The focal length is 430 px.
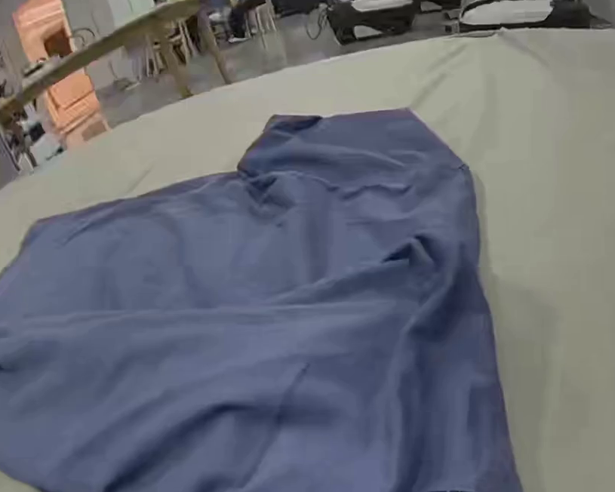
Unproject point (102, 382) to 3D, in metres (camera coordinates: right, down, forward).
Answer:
(-0.143, 0.082, 0.265)

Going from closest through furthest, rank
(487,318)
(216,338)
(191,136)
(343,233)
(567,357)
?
1. (567,357)
2. (487,318)
3. (216,338)
4. (343,233)
5. (191,136)

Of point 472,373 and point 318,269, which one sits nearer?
point 472,373

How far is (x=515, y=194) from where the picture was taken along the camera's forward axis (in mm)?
291

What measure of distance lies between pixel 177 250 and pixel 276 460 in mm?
230

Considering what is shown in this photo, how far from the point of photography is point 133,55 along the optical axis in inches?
241.99

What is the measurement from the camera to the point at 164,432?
210mm

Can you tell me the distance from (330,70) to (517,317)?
68.9 centimetres

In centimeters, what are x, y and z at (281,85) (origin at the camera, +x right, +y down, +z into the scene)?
(-6.3, -29.9, 79.1)

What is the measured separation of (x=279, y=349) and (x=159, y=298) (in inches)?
5.56

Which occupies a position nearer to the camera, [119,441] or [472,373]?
[472,373]

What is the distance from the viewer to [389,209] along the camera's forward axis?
309 millimetres

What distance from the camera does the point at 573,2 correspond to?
5.694 ft

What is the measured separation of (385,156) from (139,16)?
5.633 ft

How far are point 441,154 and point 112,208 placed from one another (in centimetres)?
39.9

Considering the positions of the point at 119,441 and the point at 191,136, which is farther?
the point at 191,136

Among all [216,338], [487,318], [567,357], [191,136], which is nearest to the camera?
[567,357]

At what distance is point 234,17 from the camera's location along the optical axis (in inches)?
227.10

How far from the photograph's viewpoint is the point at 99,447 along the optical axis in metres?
0.222

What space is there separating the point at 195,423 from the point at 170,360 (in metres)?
0.056

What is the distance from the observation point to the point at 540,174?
302 mm

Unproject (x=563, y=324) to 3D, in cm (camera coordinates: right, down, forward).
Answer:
(13.0, 3.9, 18.9)

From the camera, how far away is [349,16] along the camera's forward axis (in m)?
3.221
